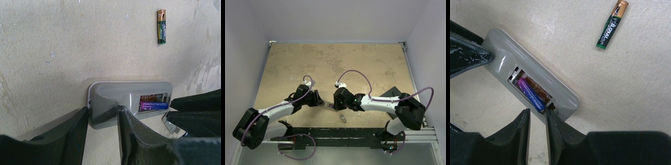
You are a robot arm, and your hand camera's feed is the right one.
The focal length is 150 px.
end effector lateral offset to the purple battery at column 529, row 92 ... 0.009 m left
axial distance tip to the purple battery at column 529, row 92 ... 0.020 m
